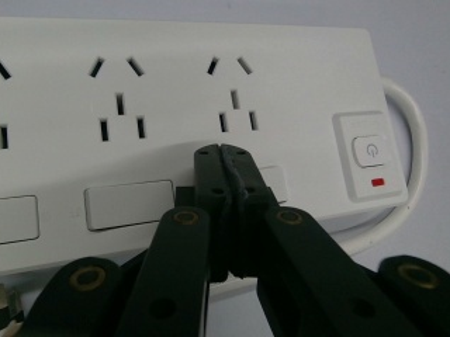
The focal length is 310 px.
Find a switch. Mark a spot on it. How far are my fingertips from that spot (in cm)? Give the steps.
Where the fingertips would meet: pixel (225, 174), depth ≈ 11.2 cm
Switch: pixel (370, 155), depth ≈ 13.0 cm
Forward = object depth - fingertip depth = 13.0 - 11.2 = 1.8 cm
Right of the fingertips ≈ 6.4 cm
Down from the fingertips ≈ -0.8 cm
Distance = √(forward² + right² + down²) = √(1.8² + 6.4² + (-0.8)²) = 6.7 cm
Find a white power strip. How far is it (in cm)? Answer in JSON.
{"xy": [62, 111], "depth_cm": 10.3}
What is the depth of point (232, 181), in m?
0.084
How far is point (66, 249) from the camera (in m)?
0.096
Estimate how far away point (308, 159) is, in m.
0.124
